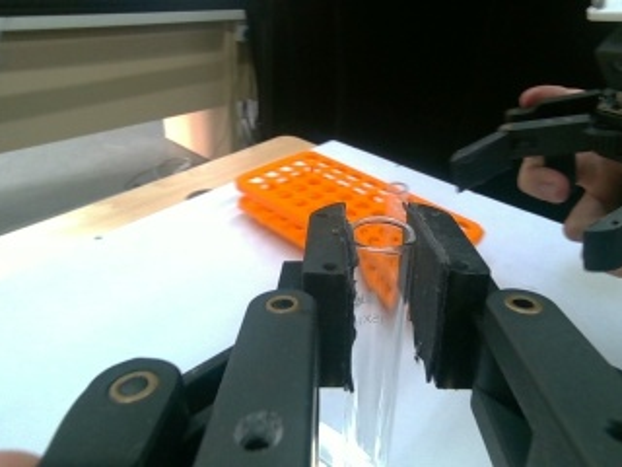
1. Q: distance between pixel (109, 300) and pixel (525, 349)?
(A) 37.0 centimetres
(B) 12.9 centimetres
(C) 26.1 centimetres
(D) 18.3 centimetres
(A) 37.0 centimetres
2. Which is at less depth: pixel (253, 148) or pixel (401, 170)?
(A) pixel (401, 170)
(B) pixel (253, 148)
(A) pixel (401, 170)
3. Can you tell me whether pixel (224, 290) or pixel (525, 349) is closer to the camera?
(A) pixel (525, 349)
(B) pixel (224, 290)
(A) pixel (525, 349)
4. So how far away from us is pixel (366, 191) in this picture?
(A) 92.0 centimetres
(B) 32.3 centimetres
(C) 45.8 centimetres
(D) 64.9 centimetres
(C) 45.8 centimetres
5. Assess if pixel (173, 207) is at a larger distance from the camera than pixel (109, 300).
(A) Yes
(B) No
(A) Yes
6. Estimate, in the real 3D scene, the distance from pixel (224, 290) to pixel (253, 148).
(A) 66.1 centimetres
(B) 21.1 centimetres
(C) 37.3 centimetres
(C) 37.3 centimetres
